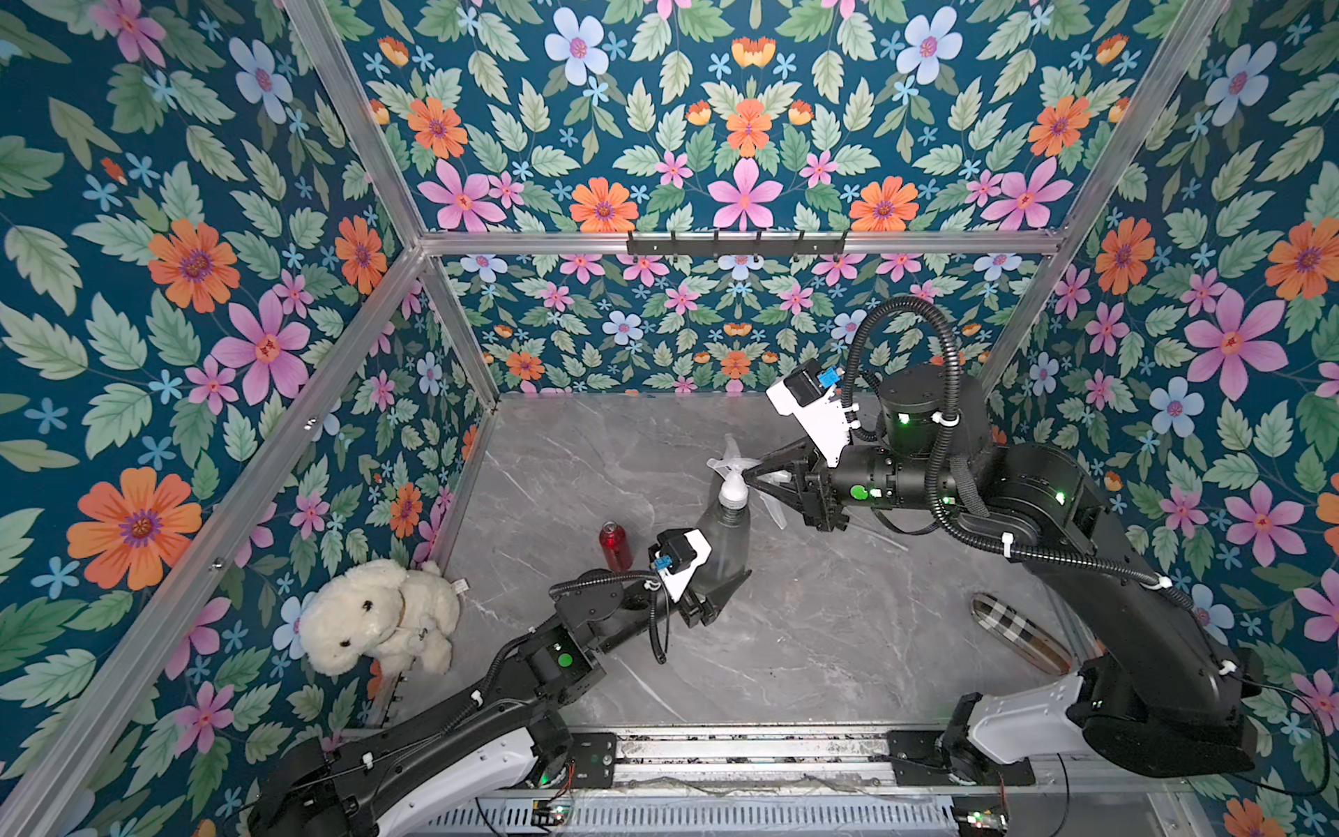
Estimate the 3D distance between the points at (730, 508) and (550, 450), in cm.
69.1
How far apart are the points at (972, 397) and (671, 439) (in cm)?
83.5
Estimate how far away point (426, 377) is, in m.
1.02
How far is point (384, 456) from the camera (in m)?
0.90
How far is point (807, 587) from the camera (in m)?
0.93
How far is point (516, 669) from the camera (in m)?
0.55
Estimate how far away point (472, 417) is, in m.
1.21
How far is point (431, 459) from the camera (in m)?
1.04
